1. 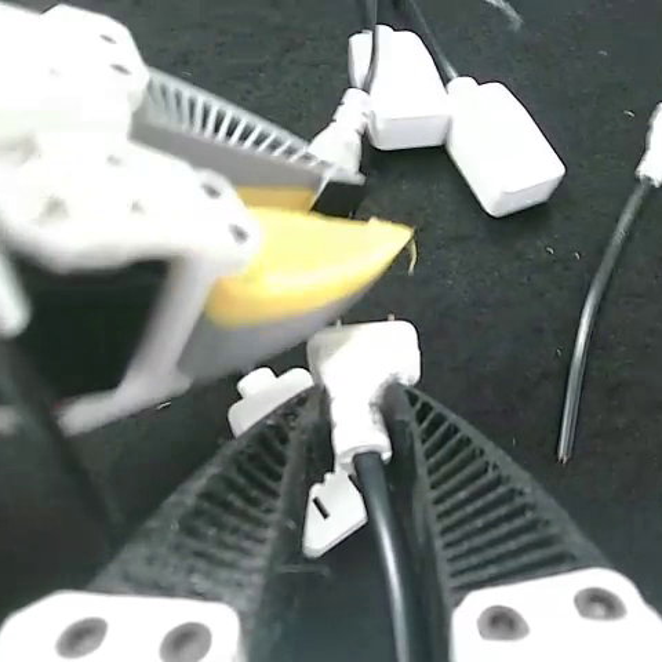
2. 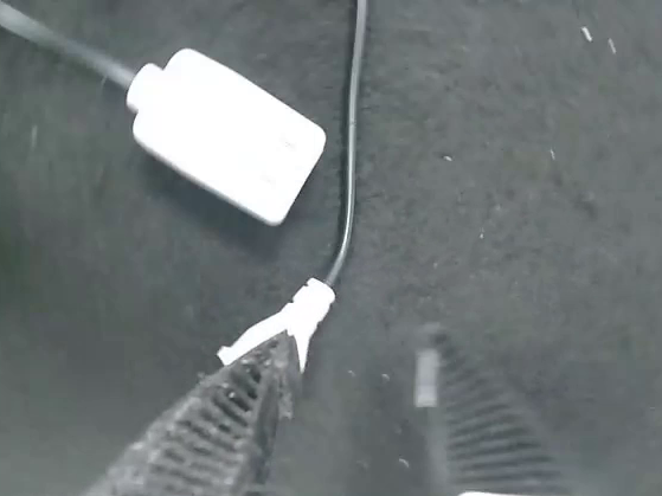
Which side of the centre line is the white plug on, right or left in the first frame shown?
right
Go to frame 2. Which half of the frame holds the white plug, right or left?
left
